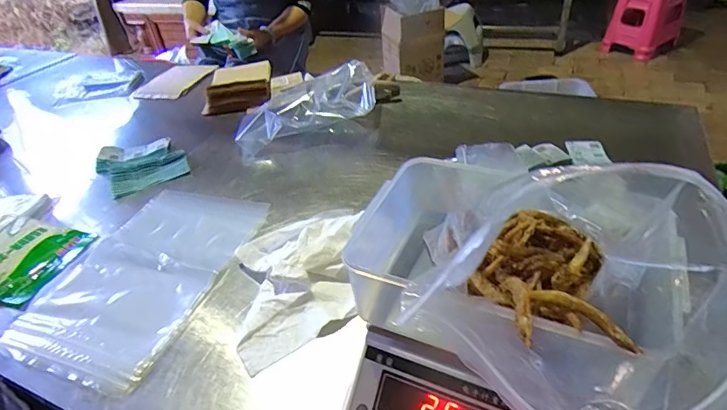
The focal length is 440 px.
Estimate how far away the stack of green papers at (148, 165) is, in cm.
95.8
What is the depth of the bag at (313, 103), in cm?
100.2
